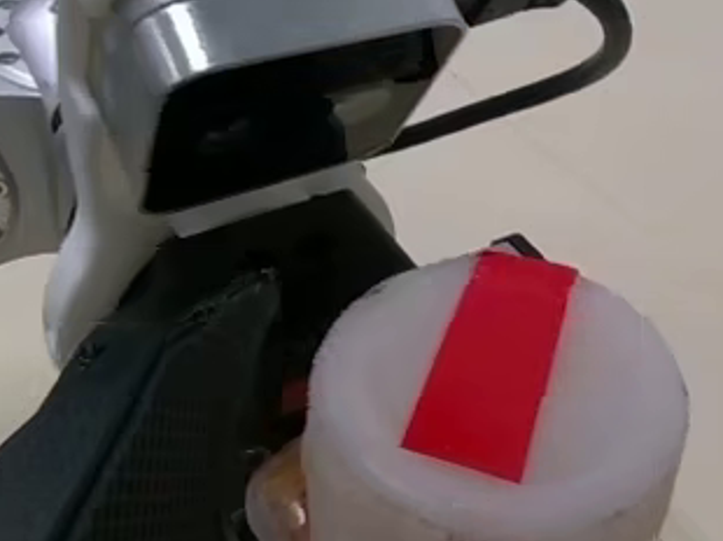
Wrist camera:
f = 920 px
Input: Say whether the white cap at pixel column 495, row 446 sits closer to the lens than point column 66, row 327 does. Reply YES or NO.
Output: YES
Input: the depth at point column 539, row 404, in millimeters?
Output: 87 mm
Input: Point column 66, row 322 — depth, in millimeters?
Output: 165 mm
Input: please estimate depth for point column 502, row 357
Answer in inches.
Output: 3.6 in
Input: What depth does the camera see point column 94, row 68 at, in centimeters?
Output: 12.0 cm
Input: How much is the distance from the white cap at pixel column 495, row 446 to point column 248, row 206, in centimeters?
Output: 7.7 cm
